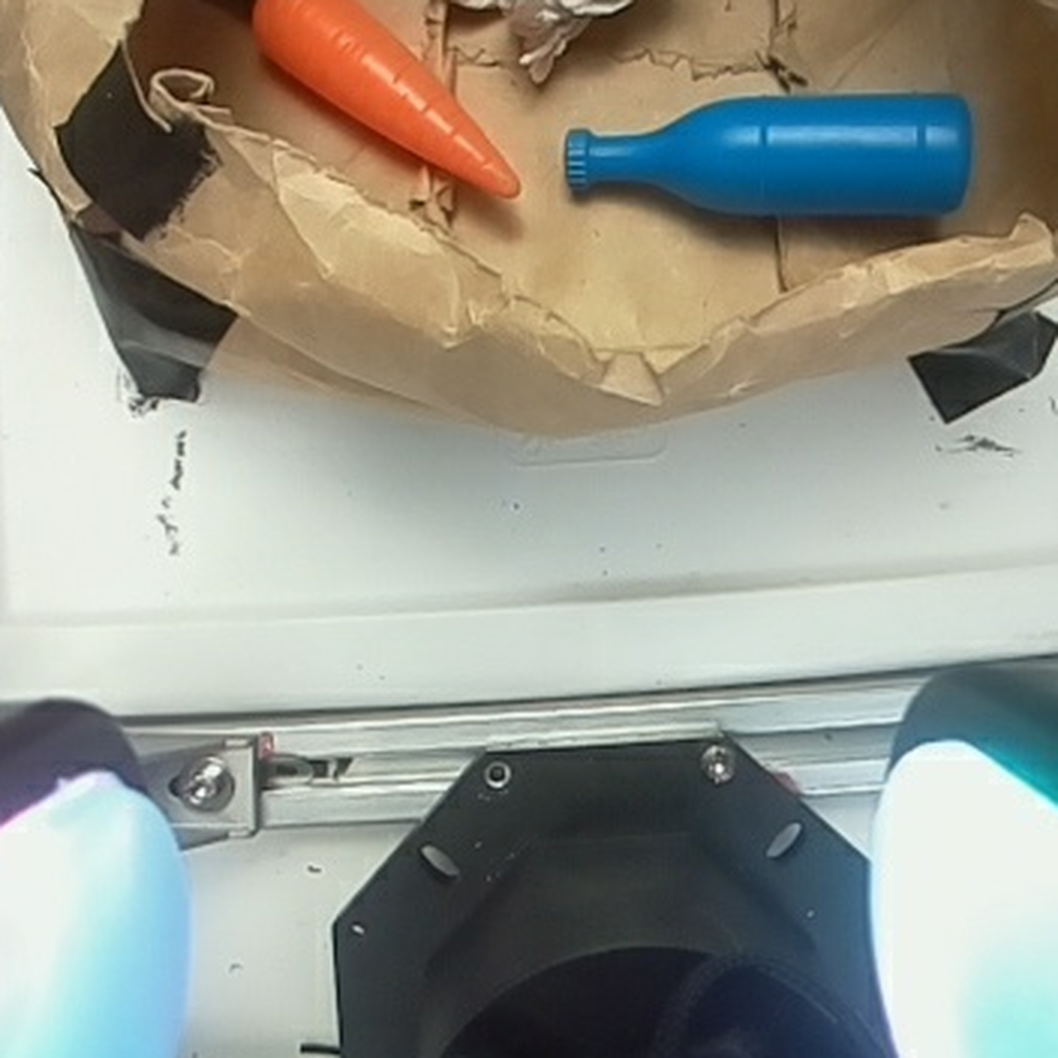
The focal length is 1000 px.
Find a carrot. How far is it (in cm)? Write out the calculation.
Location: (374, 79)
Endpoints: (322, 98), (383, 28)
Size in pixels = √((383 - 322)² + (98 - 28)²) = 93 px
Physical size ≈ 2.6 cm
Distance from the camera = focal length · physical size / size in pixels = 1000 · 2.6 / 93 = 28.0 cm
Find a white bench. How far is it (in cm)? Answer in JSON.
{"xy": [563, 554], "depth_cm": 28.6}
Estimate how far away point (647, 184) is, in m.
0.30
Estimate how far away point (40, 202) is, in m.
0.30
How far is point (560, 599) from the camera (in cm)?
28.5
